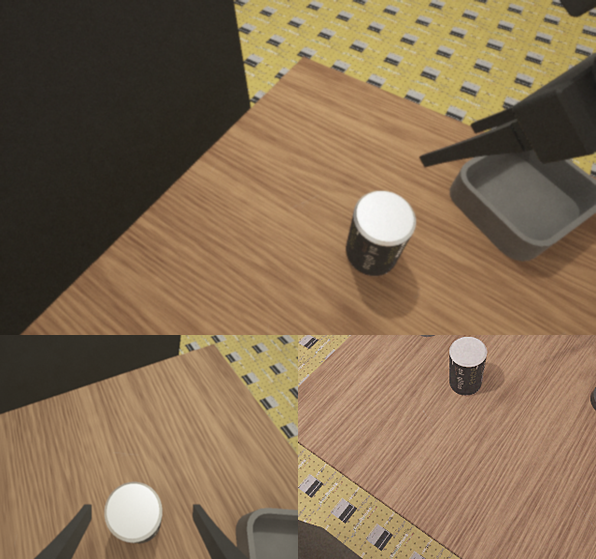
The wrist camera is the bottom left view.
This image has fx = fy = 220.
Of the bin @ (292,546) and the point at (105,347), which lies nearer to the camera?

bin @ (292,546)

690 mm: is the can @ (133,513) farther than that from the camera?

no

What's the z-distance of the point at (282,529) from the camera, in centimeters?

36.1

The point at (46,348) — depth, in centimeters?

58.5

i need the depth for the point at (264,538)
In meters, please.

0.357

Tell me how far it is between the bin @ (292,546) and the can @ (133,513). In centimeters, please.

26.3

